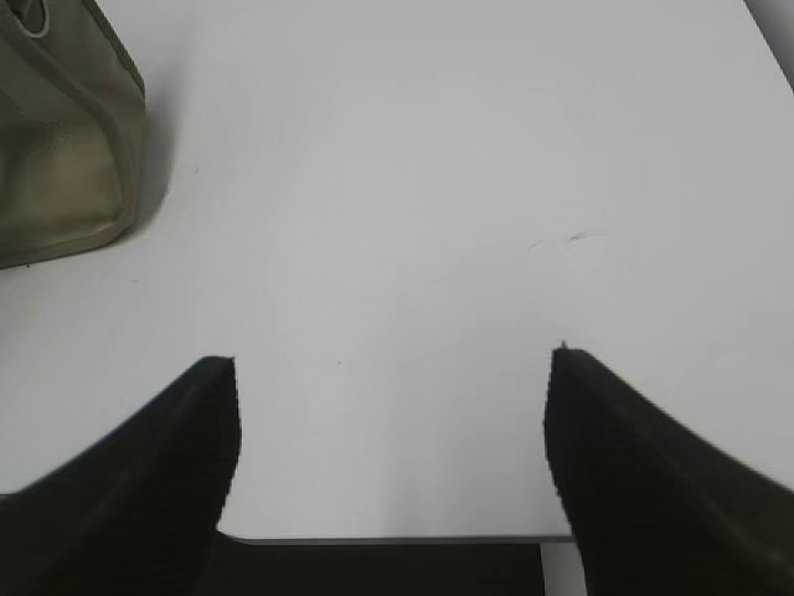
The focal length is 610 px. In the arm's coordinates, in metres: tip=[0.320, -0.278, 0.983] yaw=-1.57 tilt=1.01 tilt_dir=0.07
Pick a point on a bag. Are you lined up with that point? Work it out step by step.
Bag: pixel (72, 104)
Spot straight below the gripper: (436, 567)
Gap right in the image ≈ -0.195 m
Gap up in the image ≈ 0.239 m
Image right, in the arm's axes = (cos(yaw), sin(yaw)) = (cos(-1.57), sin(-1.57)) = (0.001, -1.000)
Image up, in the arm's axes = (-sin(yaw), cos(yaw)) = (1.000, 0.001)
Move = gap right × image right + gap up × image up = -0.195 × (0.001, -1.000) + 0.239 × (1.000, 0.001) = (0.239, 0.195) m
New position = tip + move = (0.320, -0.278) + (0.239, 0.195) = (0.559, -0.083) m
Distance to move = √(0.239² + 0.195²) = 0.308 m
Lined up (within 0.02 m)? 0.308 ≥ 0.02, so no
